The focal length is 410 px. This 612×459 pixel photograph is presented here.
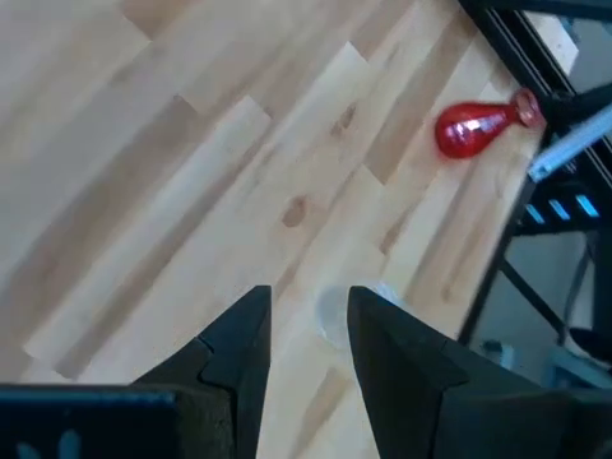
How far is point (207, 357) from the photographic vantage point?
6.5 centimetres

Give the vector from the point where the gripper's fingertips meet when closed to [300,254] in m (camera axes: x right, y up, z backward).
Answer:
(-0.009, -0.004, -0.287)

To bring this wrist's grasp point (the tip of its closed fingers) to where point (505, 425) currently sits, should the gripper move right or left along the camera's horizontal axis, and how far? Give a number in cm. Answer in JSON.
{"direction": "right", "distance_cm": 2.0}

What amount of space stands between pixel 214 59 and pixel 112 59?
3.53 inches

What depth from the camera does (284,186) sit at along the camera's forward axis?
1.302ft

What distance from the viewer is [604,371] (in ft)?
3.975

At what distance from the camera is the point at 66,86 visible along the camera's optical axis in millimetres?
305

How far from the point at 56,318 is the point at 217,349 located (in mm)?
275

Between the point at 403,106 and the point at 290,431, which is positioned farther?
the point at 403,106

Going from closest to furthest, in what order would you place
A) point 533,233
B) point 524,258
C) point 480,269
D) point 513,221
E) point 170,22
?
1. point 170,22
2. point 480,269
3. point 513,221
4. point 533,233
5. point 524,258

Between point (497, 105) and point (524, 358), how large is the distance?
6.108ft

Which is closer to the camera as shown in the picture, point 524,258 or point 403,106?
point 403,106

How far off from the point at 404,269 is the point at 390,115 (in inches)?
6.96

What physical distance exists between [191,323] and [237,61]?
0.796 ft

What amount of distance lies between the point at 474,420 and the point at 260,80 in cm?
38.7

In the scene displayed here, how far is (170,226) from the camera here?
0.335 meters

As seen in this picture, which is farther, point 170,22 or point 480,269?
point 480,269

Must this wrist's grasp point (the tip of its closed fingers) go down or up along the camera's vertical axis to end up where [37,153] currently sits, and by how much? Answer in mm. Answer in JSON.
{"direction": "up", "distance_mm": 76}

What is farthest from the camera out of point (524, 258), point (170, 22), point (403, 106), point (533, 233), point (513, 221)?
point (524, 258)

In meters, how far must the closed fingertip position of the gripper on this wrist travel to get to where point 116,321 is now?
0.250

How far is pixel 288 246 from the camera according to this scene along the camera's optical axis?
15.42 inches

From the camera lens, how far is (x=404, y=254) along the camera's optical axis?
46.8cm

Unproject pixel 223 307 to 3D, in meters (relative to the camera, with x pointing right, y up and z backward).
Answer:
(-0.071, -0.067, -0.351)

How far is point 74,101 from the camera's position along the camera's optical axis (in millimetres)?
307

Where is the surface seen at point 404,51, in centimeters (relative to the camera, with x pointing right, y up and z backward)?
(11.8, 21.5, -50.7)

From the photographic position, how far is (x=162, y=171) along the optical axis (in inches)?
13.27

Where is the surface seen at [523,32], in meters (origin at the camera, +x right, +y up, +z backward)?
(0.309, 0.282, -0.610)
